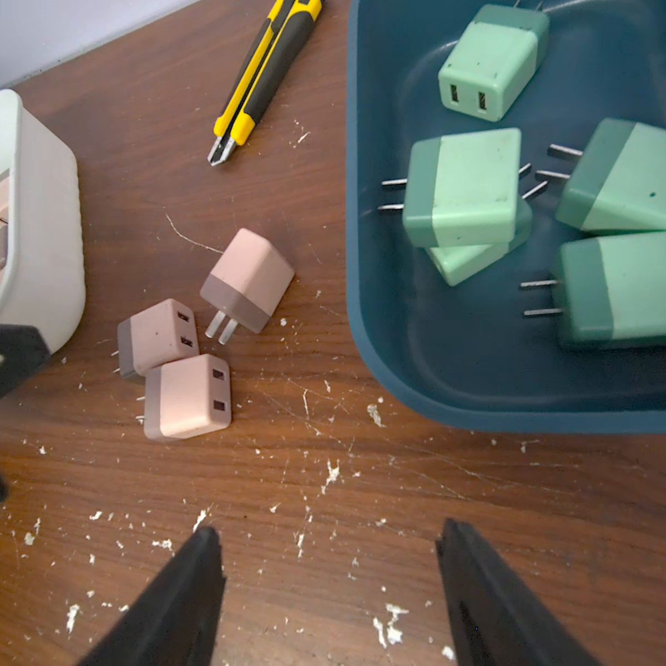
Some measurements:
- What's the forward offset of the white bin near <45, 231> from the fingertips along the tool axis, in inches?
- around 9.5 inches
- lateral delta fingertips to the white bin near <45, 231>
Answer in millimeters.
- 224 millimeters left
